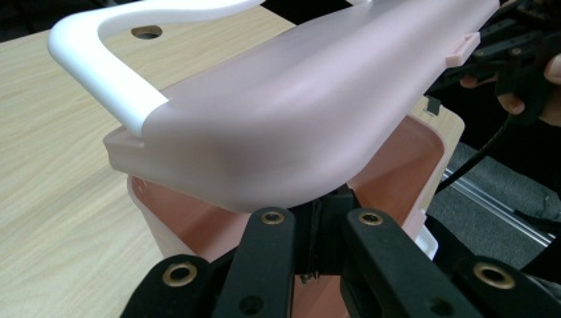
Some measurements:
- Which sits in front relative to the camera, the white handle at <99, 73> or the spot at pixel <549, 191>? Answer in a sentence.
- The white handle at <99, 73> sits closer.
- From the camera's point of view, is the lid at <298, 125> more than 0.06 m away? True or false?
- true
- Assess if the spot at pixel <122, 97> is at a larger distance from the camera than the spot at pixel <547, 70>. True or false?
- false
- Depth-wise, which is further back, the spot at pixel <412, 72> or the spot at pixel <93, 248>? Tell me briefly.
- The spot at pixel <93, 248>, by depth.
- The white handle at <99, 73> from the lid at <298, 125>, distance? No need to be exact. Answer in a sentence.
- It comes to 0.10 m.
- How far do you reckon the spot at pixel <122, 97> is from the spot at pixel <547, 70>? No need to be exact. Tell me briefly.
- Around 0.28 m, point to point.
- i need the depth for the spot at pixel <525, 237>
No need to be exact. Answer in a sentence.
- I'd estimate 1.20 m.
